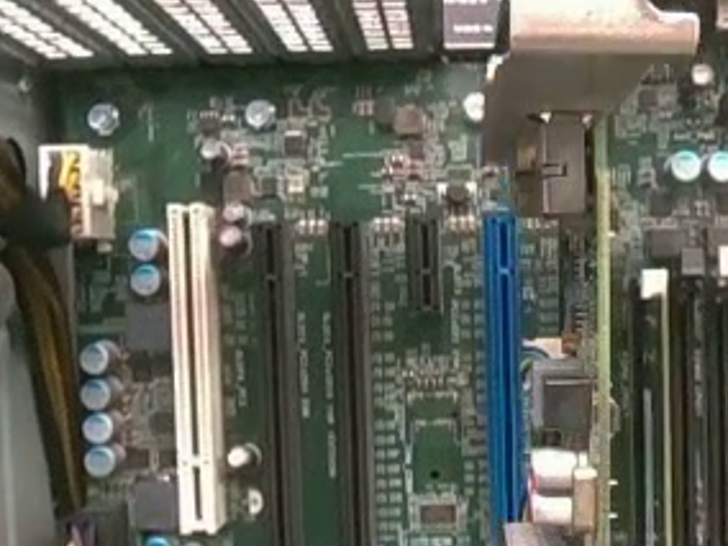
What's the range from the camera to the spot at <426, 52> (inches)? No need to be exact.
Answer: 11
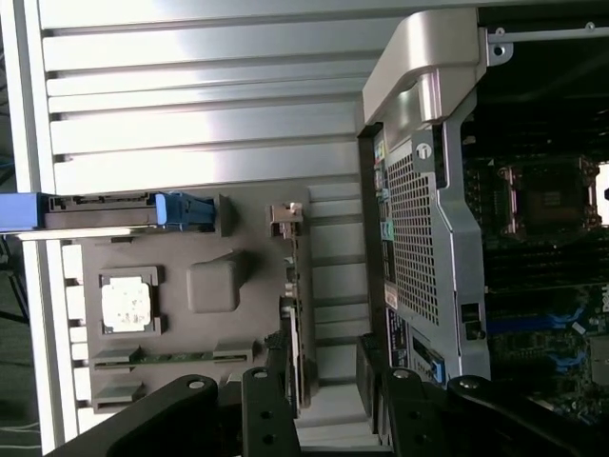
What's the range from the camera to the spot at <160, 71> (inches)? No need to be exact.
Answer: 14
